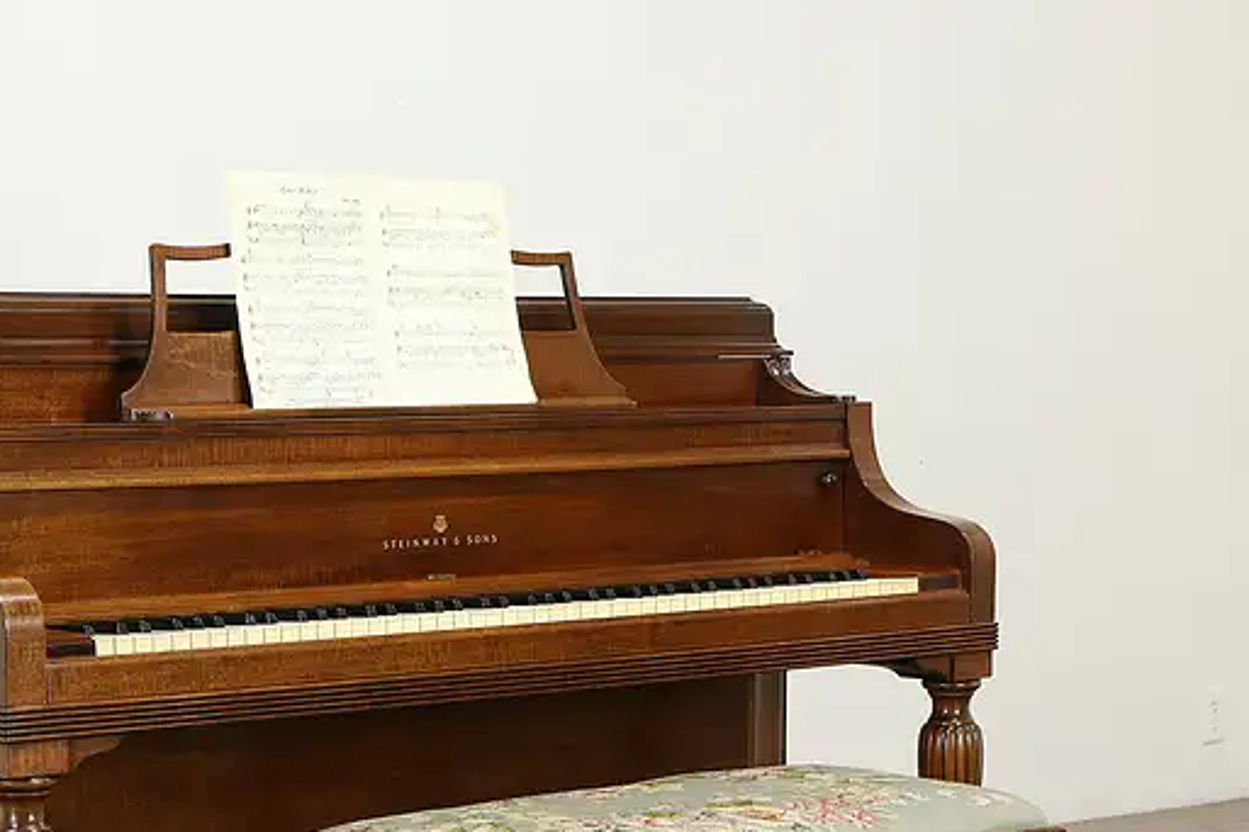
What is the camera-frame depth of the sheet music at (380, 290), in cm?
362.3
